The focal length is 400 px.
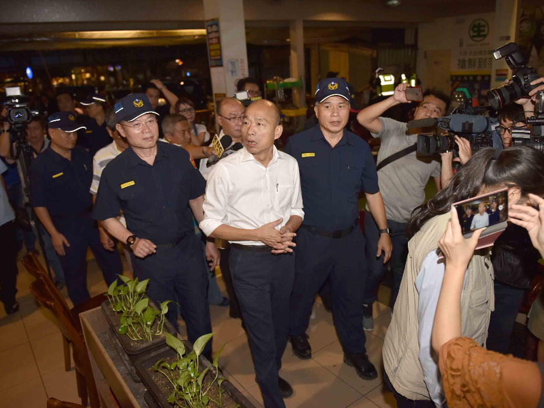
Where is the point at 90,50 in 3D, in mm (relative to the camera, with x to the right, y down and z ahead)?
(-6900, -5834, 15157)

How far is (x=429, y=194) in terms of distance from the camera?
6.40 metres

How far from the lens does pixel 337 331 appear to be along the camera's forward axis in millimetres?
2650

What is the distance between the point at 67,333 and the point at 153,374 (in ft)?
3.05

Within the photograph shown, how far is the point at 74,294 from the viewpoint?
10.8 ft

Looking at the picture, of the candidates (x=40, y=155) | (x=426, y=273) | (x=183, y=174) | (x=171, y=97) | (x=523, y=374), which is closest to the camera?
(x=523, y=374)

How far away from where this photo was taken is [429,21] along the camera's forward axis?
1413 centimetres

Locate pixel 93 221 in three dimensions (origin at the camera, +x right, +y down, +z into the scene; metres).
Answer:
(-1.50, 0.15, 3.34)

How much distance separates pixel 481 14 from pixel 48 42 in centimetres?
1323

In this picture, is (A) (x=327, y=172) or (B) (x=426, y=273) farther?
(A) (x=327, y=172)

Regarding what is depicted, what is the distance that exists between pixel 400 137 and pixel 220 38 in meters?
3.85

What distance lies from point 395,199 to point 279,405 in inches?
62.9

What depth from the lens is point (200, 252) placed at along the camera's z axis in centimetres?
253

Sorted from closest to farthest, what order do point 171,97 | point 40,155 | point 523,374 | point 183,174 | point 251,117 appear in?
point 523,374 < point 251,117 < point 183,174 < point 40,155 < point 171,97

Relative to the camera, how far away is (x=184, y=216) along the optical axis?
2.47 meters

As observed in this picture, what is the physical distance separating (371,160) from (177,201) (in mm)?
1226

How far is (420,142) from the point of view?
2434 millimetres

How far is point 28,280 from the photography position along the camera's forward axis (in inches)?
172

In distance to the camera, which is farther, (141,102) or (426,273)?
(141,102)

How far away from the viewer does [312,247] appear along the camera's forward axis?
7.95 feet

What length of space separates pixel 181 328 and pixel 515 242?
256 centimetres

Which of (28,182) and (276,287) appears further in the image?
(28,182)

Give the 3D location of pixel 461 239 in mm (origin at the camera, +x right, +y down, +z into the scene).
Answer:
(502, 94, 1049)
